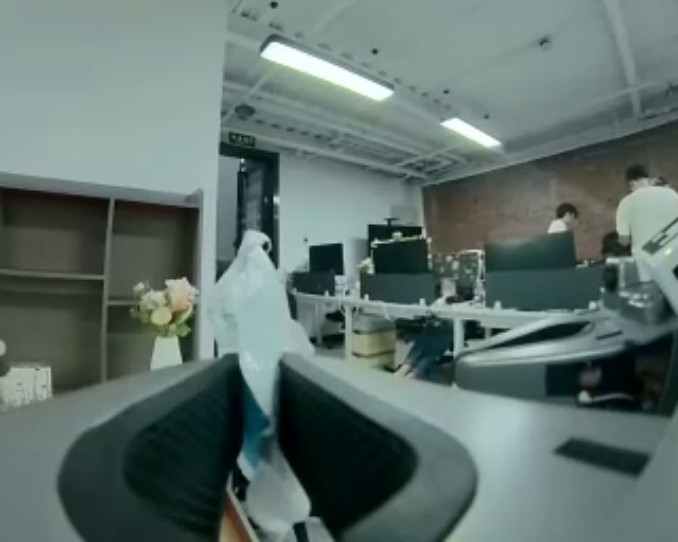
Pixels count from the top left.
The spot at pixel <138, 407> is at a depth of 6.7 cm.
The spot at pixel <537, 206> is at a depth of 440.5 cm.
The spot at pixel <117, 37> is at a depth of 69.4 cm.
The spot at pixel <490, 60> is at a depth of 249.8 cm.
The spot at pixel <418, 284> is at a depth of 262.1 cm.
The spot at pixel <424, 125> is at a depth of 383.4 cm.
